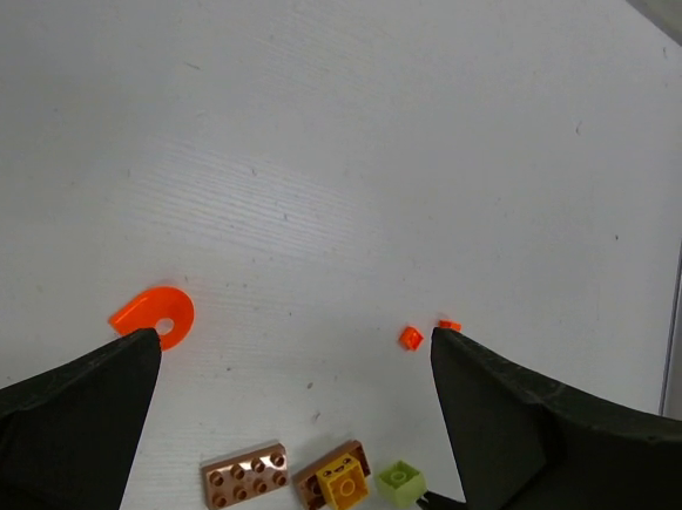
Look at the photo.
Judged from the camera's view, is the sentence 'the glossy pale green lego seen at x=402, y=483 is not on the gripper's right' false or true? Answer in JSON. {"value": "false"}
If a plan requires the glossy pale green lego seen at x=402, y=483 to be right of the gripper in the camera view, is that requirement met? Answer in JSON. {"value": "yes"}
